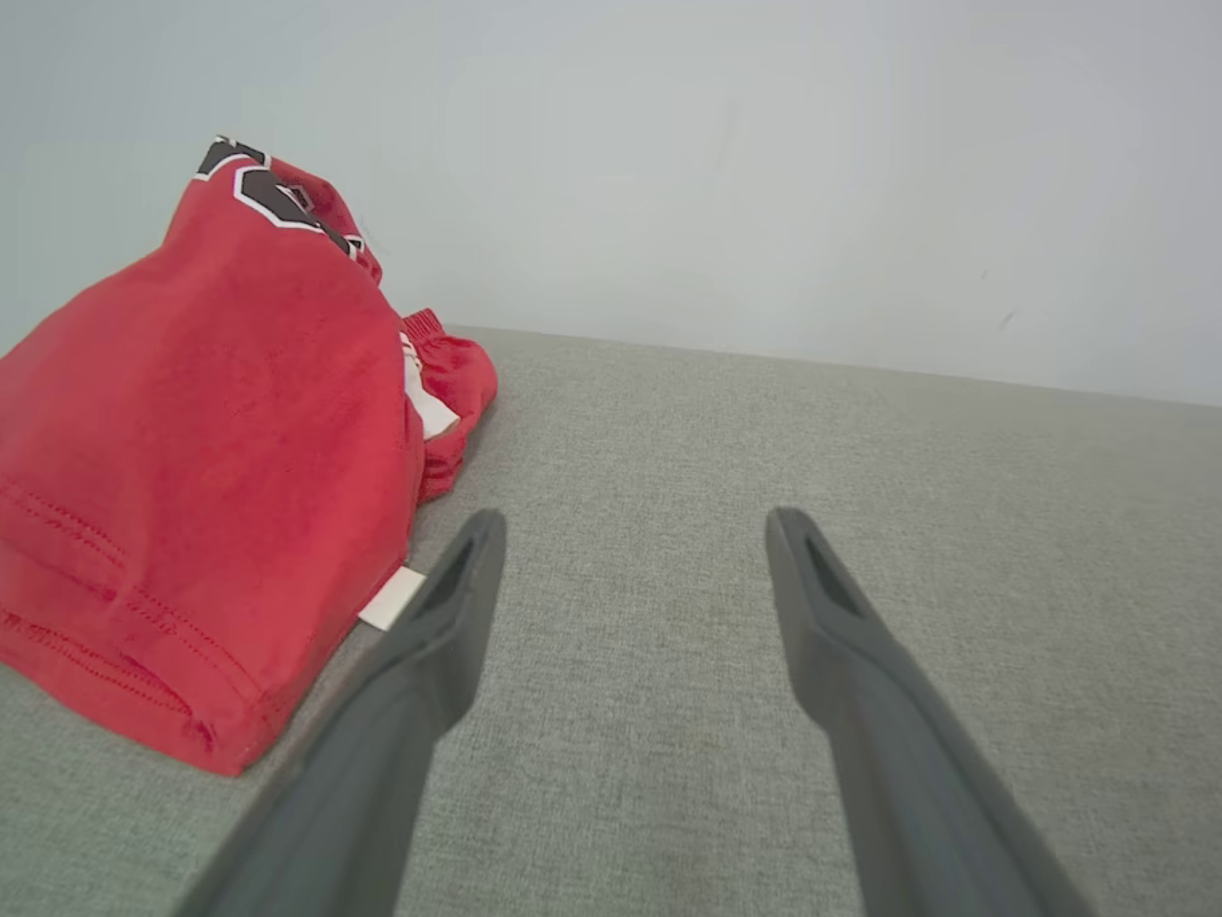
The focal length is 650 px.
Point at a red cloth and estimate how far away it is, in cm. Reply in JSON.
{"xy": [177, 464], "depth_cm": 21.4}
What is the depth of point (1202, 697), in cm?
21.5
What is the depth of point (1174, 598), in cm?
25.1
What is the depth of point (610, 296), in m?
0.610
